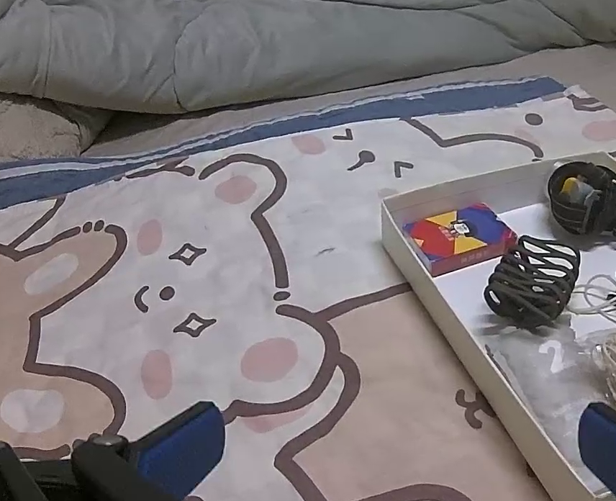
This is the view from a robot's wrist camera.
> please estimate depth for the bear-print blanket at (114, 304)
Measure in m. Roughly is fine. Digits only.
0.48
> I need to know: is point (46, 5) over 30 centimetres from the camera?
yes
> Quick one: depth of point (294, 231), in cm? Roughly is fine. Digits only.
53
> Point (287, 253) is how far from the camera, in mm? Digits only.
508
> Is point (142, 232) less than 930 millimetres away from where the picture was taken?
yes
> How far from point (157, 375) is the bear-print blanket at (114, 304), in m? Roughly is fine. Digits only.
0.10
